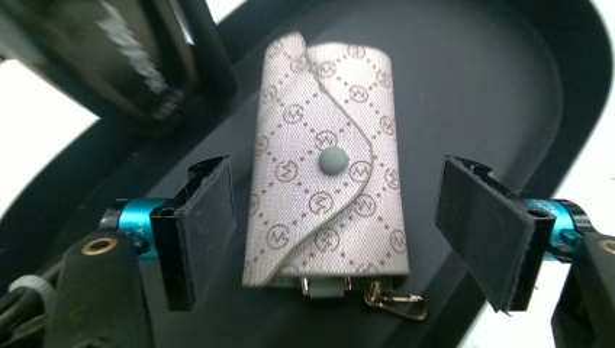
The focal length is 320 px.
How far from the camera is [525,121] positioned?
0.504ft

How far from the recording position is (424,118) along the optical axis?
15.6 centimetres

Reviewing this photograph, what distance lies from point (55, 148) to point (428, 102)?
0.20m

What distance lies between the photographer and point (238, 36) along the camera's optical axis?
0.523 ft

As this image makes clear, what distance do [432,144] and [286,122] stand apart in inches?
2.90

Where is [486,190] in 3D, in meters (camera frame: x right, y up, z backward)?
(0.045, -0.004, -0.080)

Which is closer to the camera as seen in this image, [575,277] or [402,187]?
[575,277]

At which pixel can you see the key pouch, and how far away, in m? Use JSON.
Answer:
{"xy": [327, 167], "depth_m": 0.113}

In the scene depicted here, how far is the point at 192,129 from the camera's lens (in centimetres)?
15.8

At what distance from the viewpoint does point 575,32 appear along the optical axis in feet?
0.49

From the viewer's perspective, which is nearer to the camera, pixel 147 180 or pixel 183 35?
pixel 183 35

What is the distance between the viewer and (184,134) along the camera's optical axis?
0.515 ft

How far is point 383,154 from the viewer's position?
125 mm

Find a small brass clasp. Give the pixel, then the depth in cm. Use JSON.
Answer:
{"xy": [395, 300], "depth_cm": 12.7}

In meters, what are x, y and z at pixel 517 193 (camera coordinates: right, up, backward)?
(0.094, -0.009, -0.140)

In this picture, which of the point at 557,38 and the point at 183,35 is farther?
the point at 557,38

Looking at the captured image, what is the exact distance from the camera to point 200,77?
0.499 ft

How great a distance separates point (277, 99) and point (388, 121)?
0.05 metres

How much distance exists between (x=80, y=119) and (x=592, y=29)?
259mm
